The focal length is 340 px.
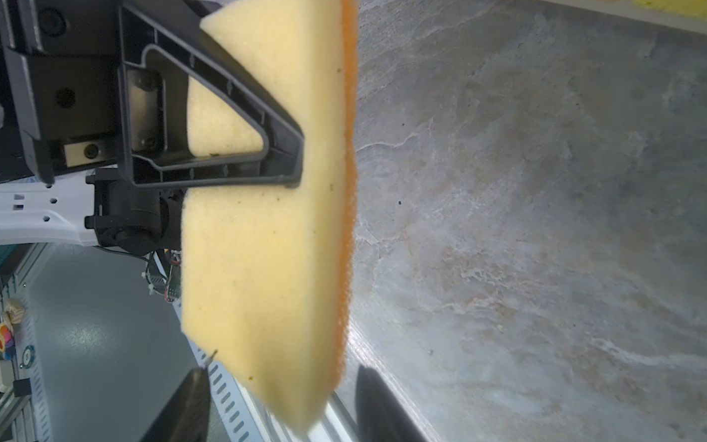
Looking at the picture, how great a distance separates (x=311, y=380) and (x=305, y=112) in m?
0.07

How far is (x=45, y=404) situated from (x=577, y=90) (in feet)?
2.76

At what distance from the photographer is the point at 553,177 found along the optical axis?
0.32 metres

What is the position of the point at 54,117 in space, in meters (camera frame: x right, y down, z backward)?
(-0.106, -0.035, -0.099)

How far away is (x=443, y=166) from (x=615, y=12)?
0.497ft

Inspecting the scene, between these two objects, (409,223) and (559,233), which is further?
(409,223)

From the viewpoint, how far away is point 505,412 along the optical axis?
30.4 centimetres

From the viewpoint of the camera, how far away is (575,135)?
31.6cm

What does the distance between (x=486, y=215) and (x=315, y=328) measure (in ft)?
0.86

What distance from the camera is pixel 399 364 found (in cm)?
33.4

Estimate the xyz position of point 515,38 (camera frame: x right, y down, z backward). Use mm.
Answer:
(146, -162, -343)

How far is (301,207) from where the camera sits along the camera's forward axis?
9.5cm

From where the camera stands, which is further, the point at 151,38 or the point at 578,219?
the point at 578,219

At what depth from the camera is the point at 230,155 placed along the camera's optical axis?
4.10 inches

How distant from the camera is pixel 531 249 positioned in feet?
1.03

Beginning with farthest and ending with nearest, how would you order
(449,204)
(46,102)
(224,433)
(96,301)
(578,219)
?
(96,301)
(224,433)
(449,204)
(578,219)
(46,102)

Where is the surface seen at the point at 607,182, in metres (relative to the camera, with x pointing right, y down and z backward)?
(0.188, -0.030, -0.304)

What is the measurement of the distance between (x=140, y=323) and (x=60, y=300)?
0.25 metres

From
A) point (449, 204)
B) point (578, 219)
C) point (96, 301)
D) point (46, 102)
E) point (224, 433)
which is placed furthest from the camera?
point (96, 301)

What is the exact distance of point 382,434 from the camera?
0.246 feet

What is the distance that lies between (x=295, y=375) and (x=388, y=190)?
0.906 feet

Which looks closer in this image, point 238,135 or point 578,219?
point 238,135

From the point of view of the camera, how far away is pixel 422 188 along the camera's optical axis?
351 mm
